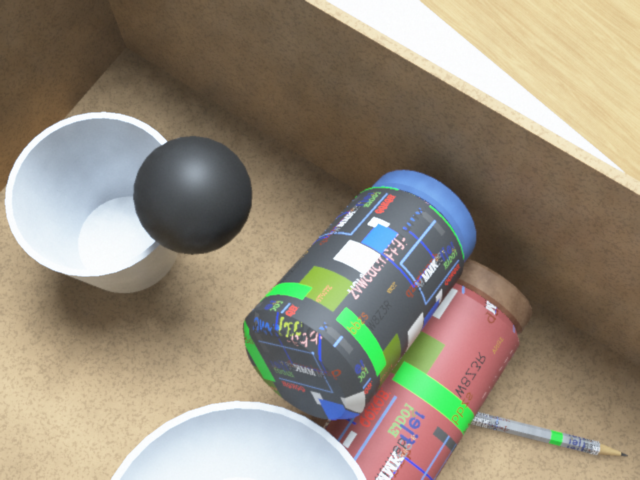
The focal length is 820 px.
The cup located at (87, 202) nearer to the lens than the ball located at (192, 195)?
1. Yes
2. No
2
The spot at (123, 374) nearer to the lens than the jar located at (438, 381)?
1. Yes
2. No
2
The spot at (638, 455) nearer to the lens than the spot at (583, 135)?
1. Yes
2. No
1
For this image, determine the depth of the spot at (180, 346).
1. 481 mm
2. 686 mm
1
